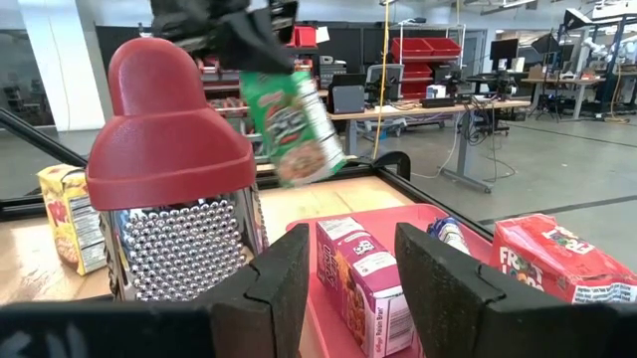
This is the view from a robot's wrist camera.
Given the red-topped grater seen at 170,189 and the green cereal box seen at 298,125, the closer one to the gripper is the red-topped grater.
